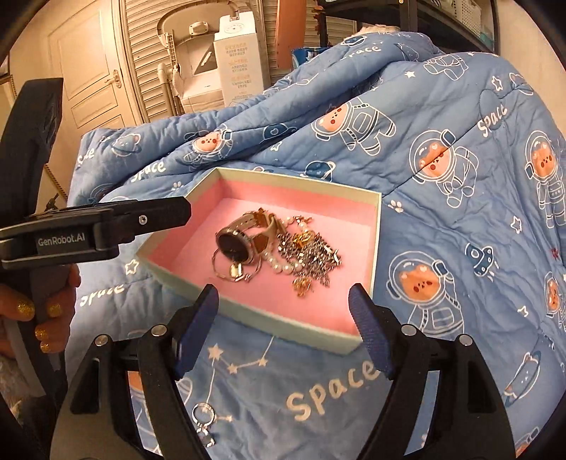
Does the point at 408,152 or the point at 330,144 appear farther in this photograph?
the point at 330,144

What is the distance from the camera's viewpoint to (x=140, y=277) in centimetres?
20.4

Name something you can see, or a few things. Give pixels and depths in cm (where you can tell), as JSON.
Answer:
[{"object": "pink-lined box", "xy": [374, 226]}, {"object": "dark-faced watch", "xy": [235, 245], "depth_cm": 20.1}]

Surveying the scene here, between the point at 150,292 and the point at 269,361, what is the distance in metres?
0.14

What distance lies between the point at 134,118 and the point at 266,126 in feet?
6.61

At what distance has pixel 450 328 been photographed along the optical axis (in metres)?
0.14

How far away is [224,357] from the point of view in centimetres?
14.8

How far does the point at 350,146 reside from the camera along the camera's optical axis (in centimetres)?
26.5

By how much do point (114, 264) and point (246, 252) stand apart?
0.18 meters

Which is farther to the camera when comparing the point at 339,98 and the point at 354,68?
the point at 339,98

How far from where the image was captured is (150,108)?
42.82 inches

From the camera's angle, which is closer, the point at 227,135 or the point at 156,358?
the point at 156,358

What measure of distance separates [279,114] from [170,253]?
0.803 ft

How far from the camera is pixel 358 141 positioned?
0.26 metres

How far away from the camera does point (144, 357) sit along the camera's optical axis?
0.173 feet

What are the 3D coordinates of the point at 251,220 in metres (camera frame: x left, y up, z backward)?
(0.035, 0.009, -0.244)

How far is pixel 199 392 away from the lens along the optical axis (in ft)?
0.41

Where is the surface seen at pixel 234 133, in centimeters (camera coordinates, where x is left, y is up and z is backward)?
(7.4, 14.5, -30.6)
